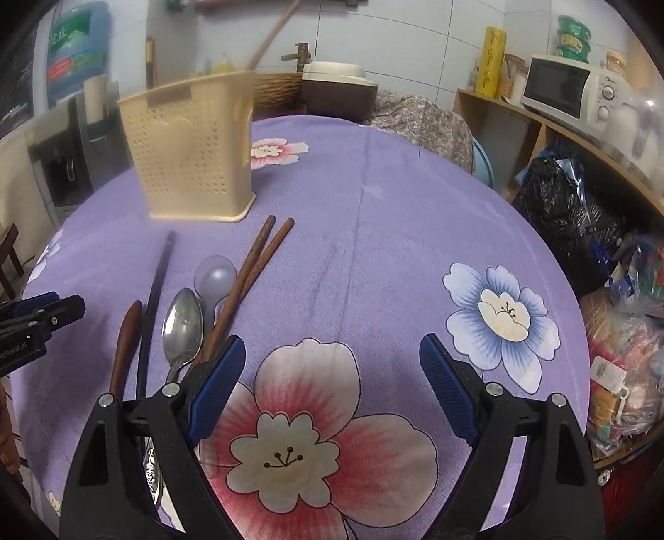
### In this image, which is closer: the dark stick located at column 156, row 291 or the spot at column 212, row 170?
the dark stick located at column 156, row 291

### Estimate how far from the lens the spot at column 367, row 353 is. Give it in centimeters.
approx. 16.4 centimeters

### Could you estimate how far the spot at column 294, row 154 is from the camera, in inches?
approx. 15.8 inches

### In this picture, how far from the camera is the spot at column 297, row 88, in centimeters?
approx. 70.4 centimeters

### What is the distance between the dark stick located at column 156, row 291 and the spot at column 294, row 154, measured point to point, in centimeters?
approx. 31.9 centimeters

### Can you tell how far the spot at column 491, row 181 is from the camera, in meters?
approx. 0.879 meters

